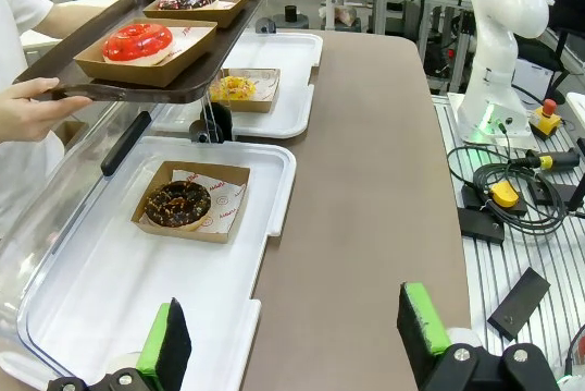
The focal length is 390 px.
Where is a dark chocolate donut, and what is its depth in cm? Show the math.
Position in the image: (176, 205)
Edge pixels: (147, 204), (210, 204)
Apparent size = 210 - 147 = 63 px
Actual size: about 8.8 cm
Depth = focal length * actual size / apparent size = 390 * 8.8 / 63 = 54.5 cm
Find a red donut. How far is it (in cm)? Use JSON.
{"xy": [133, 50], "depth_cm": 43.4}
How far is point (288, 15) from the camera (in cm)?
261.7
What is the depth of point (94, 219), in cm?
55.6
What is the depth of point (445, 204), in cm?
55.1
